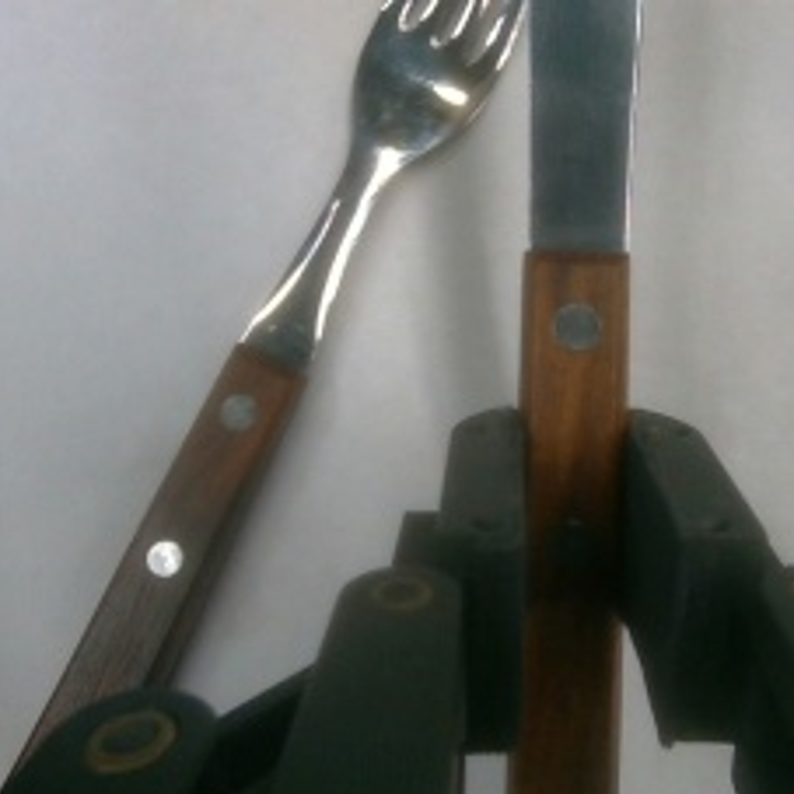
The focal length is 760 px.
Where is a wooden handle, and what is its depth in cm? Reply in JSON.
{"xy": [134, 638], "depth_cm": 12.6}
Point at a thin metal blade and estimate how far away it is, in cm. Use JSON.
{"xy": [561, 61], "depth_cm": 8.6}
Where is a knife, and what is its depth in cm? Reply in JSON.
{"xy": [561, 564], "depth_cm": 8.7}
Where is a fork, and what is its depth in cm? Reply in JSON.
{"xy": [438, 43], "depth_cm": 14.1}
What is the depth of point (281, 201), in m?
0.138
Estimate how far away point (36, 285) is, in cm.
13.5
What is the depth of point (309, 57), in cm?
13.9
